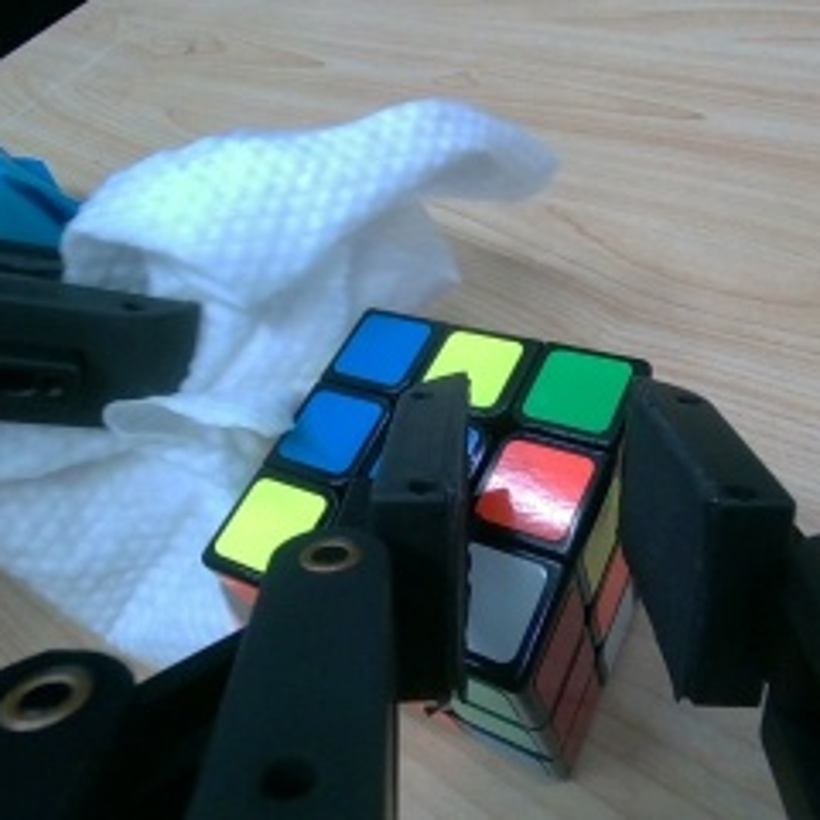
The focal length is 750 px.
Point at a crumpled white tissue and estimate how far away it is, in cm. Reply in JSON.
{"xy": [264, 240], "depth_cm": 12.3}
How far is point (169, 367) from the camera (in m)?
0.123
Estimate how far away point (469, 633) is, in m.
0.084
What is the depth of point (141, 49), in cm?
39.6
